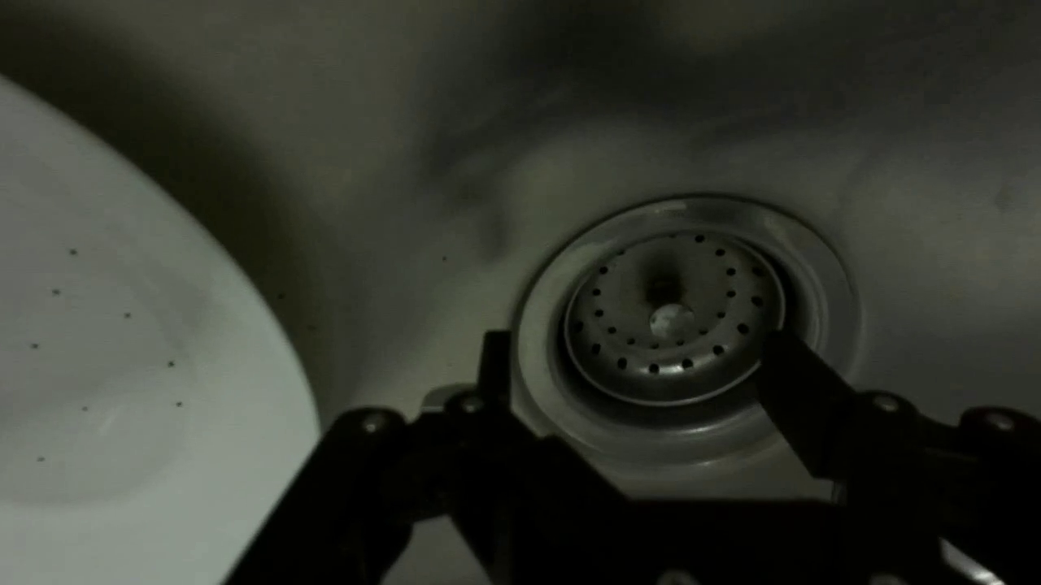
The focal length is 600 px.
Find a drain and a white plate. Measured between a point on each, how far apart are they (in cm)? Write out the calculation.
Drain: pixel (673, 314), depth ≈ 20.5 cm
White plate: pixel (160, 421), depth ≈ 20.3 cm
Difference in the image plane ≈ 17.9 cm
Depth difference = 20.5 - 20.3 = 0.2 cm
Distance = sqrt(difference in the image plane^2 + depth difference^2) = sqrt(17.9^2 + 0.2^2) = 17.9 cm
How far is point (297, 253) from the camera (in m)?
0.180
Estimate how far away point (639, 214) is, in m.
0.174
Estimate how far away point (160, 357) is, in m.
0.187
